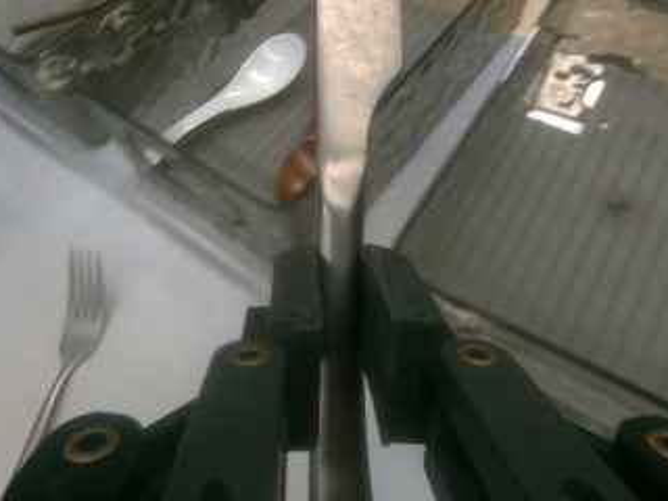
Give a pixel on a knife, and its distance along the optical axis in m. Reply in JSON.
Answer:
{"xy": [358, 115], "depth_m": 0.089}

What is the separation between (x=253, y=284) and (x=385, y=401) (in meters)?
0.19

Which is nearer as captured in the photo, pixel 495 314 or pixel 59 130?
pixel 495 314

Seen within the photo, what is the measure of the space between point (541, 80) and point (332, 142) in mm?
276

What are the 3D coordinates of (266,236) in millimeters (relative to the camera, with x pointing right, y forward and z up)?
(-34, 225, 7)

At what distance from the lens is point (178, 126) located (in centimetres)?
29.1

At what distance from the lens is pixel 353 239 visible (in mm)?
87

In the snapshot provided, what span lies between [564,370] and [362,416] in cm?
10.4

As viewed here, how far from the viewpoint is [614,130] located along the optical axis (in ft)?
0.95

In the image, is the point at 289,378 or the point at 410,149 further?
the point at 410,149

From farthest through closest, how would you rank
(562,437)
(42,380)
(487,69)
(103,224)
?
1. (487,69)
2. (103,224)
3. (42,380)
4. (562,437)

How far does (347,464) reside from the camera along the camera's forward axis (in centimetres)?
8.7

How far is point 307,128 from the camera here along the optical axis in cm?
30.1

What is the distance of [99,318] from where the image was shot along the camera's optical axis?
0.25 metres

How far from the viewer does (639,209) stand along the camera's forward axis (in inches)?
10.35

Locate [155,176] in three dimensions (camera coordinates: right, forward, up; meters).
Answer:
(-0.110, 0.271, 0.046)

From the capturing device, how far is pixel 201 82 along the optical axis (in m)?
0.31

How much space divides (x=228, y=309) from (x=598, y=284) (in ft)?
0.64
